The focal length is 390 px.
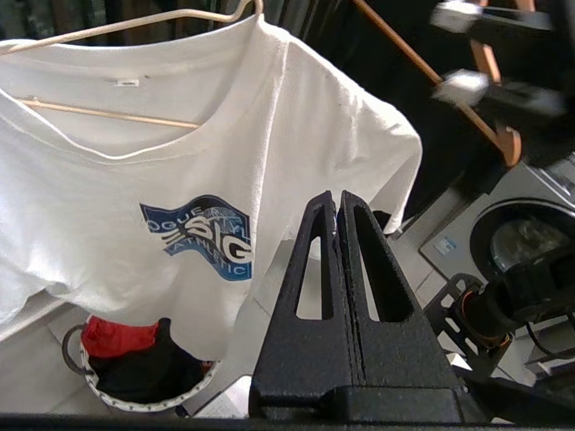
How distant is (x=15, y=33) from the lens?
69.4 centimetres

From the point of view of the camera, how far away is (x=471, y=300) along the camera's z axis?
2.129ft

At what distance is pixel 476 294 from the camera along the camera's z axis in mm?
641

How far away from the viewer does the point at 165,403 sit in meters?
0.980

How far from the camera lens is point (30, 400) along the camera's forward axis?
1082 millimetres

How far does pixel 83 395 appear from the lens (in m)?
1.106

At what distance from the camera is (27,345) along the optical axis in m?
1.135

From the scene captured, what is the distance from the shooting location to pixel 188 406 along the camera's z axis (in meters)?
1.047
